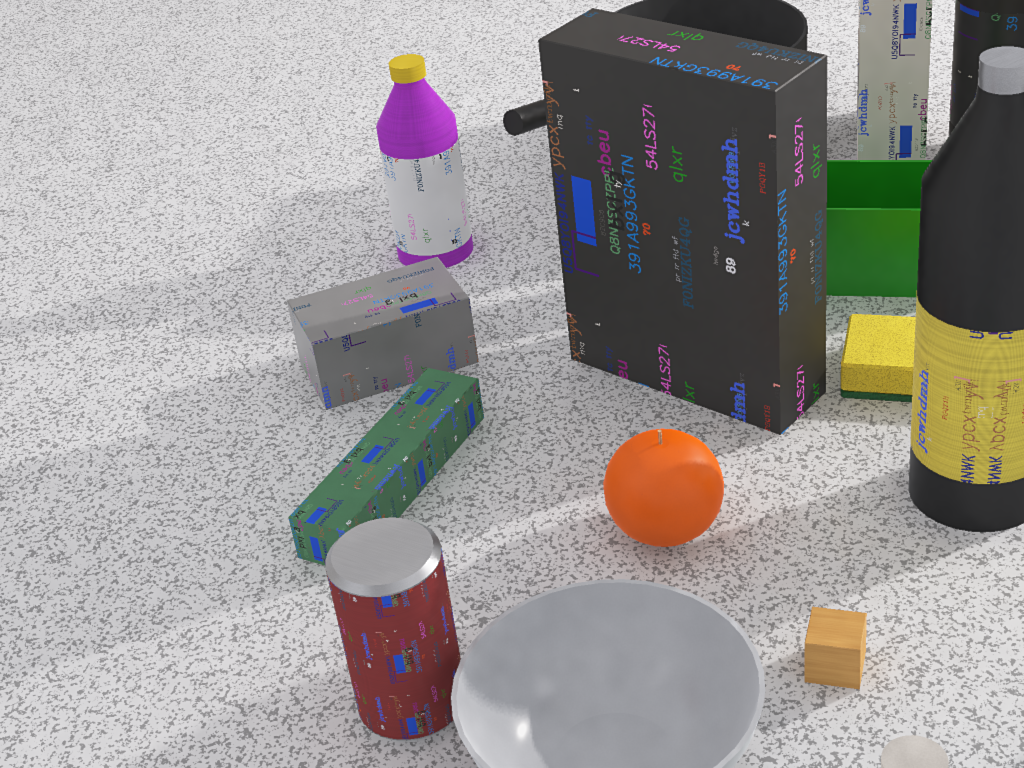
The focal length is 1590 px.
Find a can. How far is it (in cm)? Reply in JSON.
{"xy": [395, 626], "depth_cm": 88.1}
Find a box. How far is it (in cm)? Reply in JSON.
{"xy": [383, 331], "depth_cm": 121.4}
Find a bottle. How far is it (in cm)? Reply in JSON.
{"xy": [423, 169], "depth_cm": 133.6}
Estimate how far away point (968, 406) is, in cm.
98.2
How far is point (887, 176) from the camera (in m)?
1.306
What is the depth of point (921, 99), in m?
1.342
